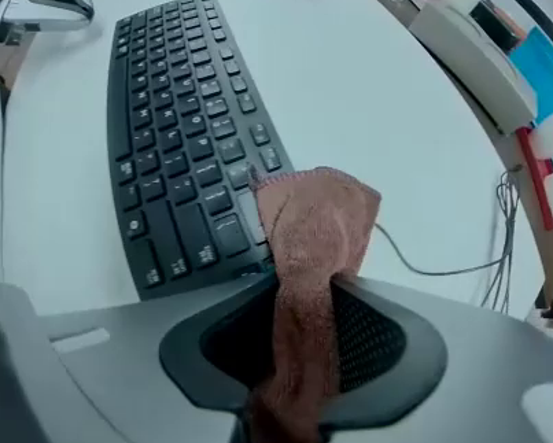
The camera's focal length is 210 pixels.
depth of the cloth at (310, 221) - 11 cm.
depth of the keyboard at (176, 143) - 13 cm.
depth of the point at (351, 174) - 16 cm.
depth of the point at (212, 281) - 13 cm.
